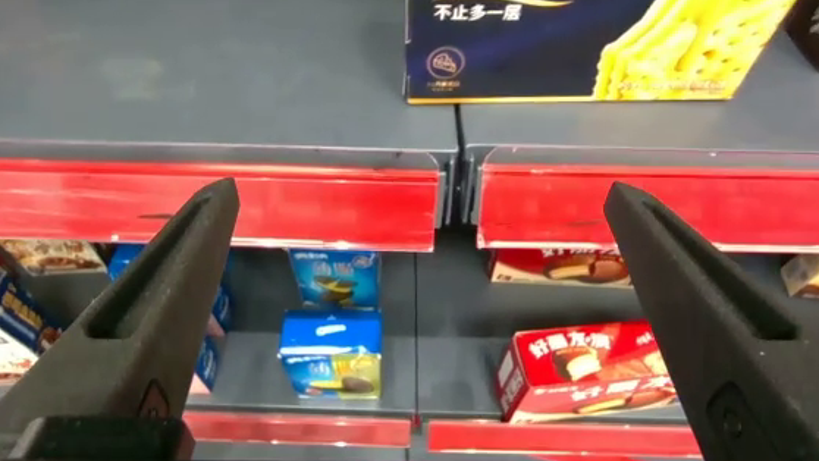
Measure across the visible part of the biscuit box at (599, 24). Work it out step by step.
True span ≈ 15.6 cm
Edges: (407, 24), (777, 24)
Span in pixels = 777 - 407 = 370 px
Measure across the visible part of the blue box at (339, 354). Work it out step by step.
True span ≈ 9.5 cm
Edges: (279, 354), (380, 354)
Span in pixels = 380 - 279 = 101 px
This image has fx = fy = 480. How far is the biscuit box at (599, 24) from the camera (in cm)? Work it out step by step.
Depth = focal length · true span / span in pixels = 480 · 15.6 / 370 = 20.2 cm
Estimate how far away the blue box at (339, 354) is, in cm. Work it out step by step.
Depth = focal length · true span / span in pixels = 480 · 9.5 / 101 = 45.1 cm
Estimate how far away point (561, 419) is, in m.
0.528
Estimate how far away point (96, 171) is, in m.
0.215
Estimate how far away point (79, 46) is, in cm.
27.1
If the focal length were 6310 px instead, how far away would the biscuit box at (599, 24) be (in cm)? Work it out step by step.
Depth = focal length · true span / span in pixels = 6310 · 15.6 / 370 = 266.0 cm
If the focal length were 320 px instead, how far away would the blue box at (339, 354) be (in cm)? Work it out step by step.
Depth = focal length · true span / span in pixels = 320 · 9.5 / 101 = 30.1 cm
